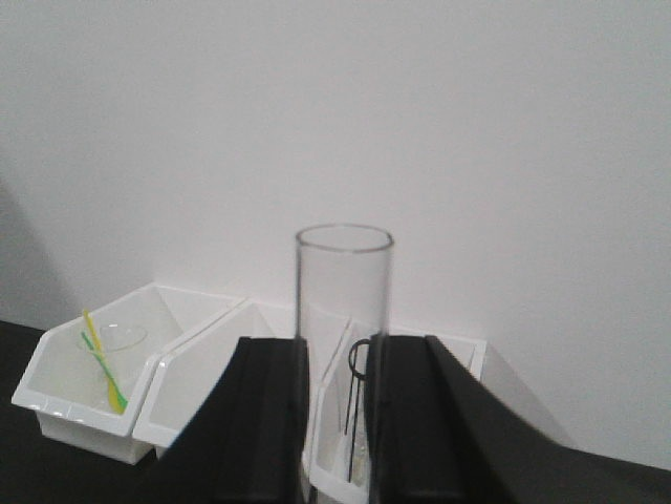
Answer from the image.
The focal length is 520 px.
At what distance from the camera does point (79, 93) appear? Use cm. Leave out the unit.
74
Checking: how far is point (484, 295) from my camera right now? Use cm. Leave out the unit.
60
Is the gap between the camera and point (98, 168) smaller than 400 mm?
no
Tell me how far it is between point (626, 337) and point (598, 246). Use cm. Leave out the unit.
10
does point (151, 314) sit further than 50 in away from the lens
no
